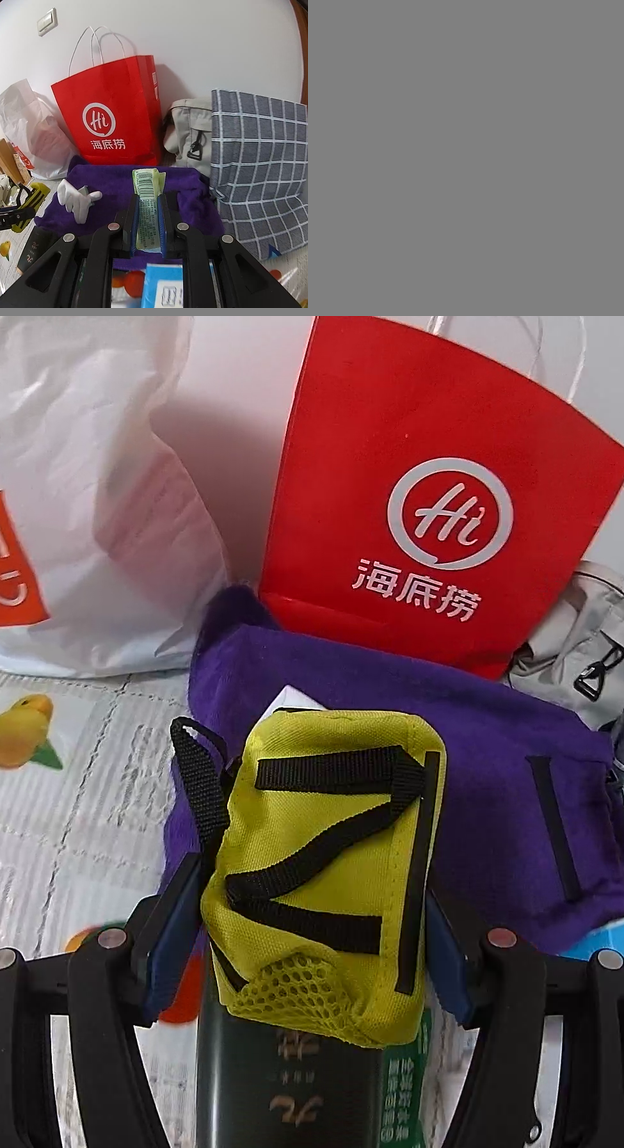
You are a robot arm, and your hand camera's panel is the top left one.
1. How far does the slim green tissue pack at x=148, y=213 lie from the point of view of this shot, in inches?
4.2 in.
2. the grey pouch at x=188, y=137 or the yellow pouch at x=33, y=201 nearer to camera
The yellow pouch.
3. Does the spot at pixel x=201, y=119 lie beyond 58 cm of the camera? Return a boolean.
False
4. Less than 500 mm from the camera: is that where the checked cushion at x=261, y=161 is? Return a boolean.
True
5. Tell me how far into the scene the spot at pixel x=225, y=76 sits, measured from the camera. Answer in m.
0.306 m.
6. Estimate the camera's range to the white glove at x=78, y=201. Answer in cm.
25.9 cm.
